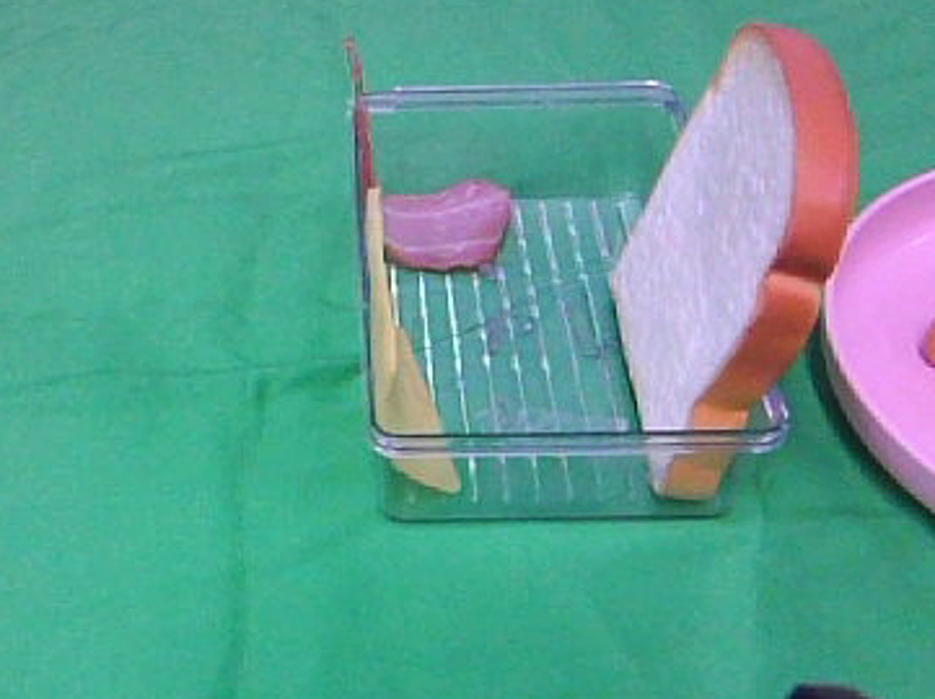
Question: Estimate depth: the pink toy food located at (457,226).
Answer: 21.0 inches

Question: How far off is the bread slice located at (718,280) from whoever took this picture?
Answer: 16.0 inches

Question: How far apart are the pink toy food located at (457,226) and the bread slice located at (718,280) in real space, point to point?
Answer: 5.9 inches

